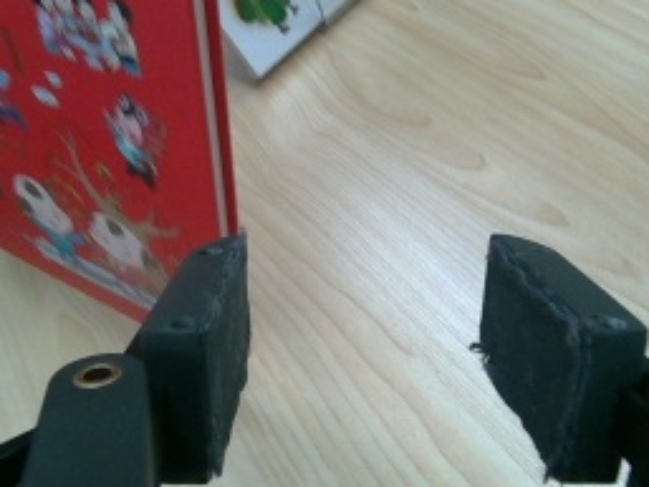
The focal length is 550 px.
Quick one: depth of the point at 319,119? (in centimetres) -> 32.5 centimetres, roughly.
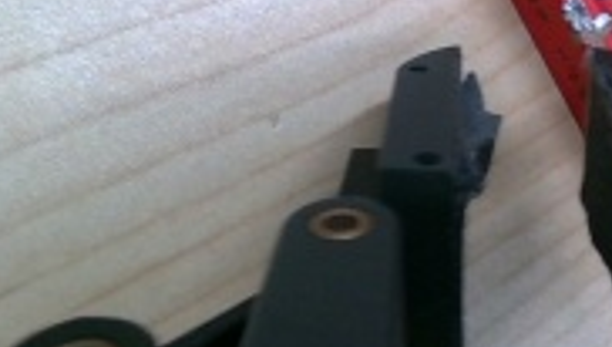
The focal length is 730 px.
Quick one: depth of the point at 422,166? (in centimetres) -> 7.1 centimetres, roughly.
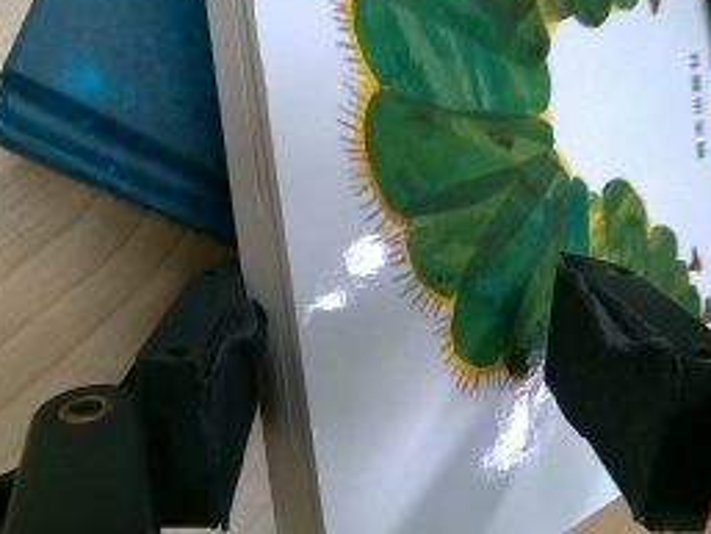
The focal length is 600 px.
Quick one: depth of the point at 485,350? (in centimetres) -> 9.4 centimetres, roughly.
